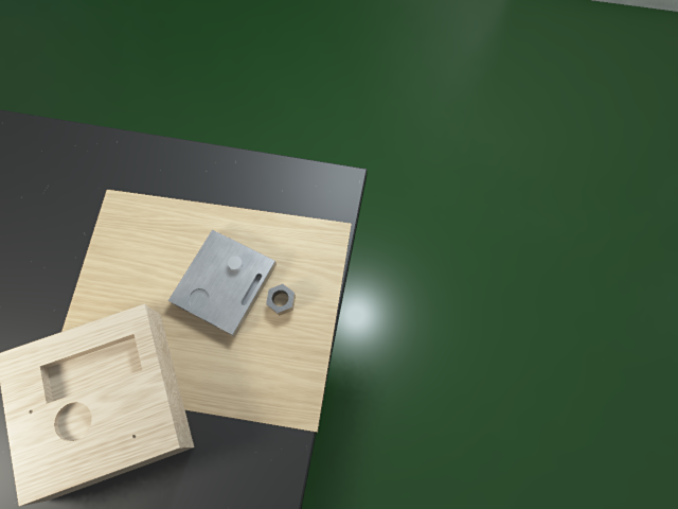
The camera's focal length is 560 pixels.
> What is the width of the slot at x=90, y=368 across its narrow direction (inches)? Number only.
2
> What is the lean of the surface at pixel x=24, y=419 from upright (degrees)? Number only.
89
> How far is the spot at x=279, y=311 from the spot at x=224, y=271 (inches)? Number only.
4
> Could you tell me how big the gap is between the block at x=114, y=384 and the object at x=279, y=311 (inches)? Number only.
6
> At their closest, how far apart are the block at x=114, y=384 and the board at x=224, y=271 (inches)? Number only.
1
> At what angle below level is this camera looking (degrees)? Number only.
71
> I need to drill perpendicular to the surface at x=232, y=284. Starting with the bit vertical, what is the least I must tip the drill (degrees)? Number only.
0
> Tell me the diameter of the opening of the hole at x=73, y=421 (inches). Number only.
2
